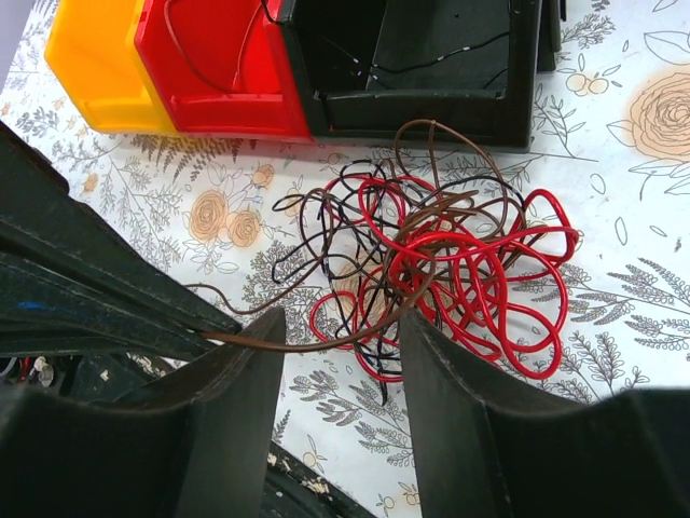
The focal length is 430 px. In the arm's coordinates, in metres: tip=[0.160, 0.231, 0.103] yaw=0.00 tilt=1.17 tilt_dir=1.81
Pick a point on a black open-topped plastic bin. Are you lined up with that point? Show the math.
Black open-topped plastic bin: at (478, 91)
Spot straight below the gripper: (427, 333)
Gap right in the image: about 0.045 m
Gap up in the image: about 0.101 m
Image right, in the arm's axes = (cos(yaw), sin(yaw)) = (cos(0.00), sin(0.00)) = (1.000, 0.000)
Image up, in the arm's axes = (-sin(yaw), cos(yaw)) = (0.000, 1.000)
Move = gap right * image right + gap up * image up = 0.045 * (1.000, 0.000) + 0.101 * (0.000, 1.000) = (0.045, 0.101) m
Goal = tip + move = (0.160, 0.231) + (0.045, 0.101) = (0.205, 0.332) m
Length of the move = sqrt(0.045^2 + 0.101^2) = 0.111 m
Lined up (within 0.02 m)? 0.111 >= 0.02, so no
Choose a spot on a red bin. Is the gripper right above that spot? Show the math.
Red bin: at (214, 56)
Spot straight below the gripper: (427, 333)
Gap right in the image: about -0.141 m
Gap up in the image: about 0.204 m
Image right, in the arm's axes = (cos(yaw), sin(yaw)) = (cos(0.00), sin(0.00)) = (1.000, 0.000)
Image up, in the arm's axes = (-sin(yaw), cos(yaw)) = (0.000, 1.000)
Move = gap right * image right + gap up * image up = -0.141 * (1.000, 0.000) + 0.204 * (0.000, 1.000) = (-0.141, 0.204) m
Goal = tip + move = (0.160, 0.231) + (-0.141, 0.204) = (0.019, 0.435) m
Length of the move = sqrt((-0.141)^2 + 0.204^2) = 0.248 m
Lined up (within 0.02 m)? 0.248 >= 0.02, so no
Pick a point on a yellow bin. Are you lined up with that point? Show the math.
Yellow bin: at (92, 54)
Spot straight below the gripper: (427, 333)
Gap right in the image: about -0.256 m
Gap up in the image: about 0.234 m
Image right, in the arm's axes = (cos(yaw), sin(yaw)) = (cos(0.00), sin(0.00)) = (1.000, 0.000)
Image up, in the arm's axes = (-sin(yaw), cos(yaw)) = (0.000, 1.000)
Move = gap right * image right + gap up * image up = -0.256 * (1.000, 0.000) + 0.234 * (0.000, 1.000) = (-0.256, 0.234) m
Goal = tip + move = (0.160, 0.231) + (-0.256, 0.234) = (-0.096, 0.465) m
Length of the move = sqrt((-0.256)^2 + 0.234^2) = 0.347 m
Lined up (within 0.02 m)? 0.347 >= 0.02, so no
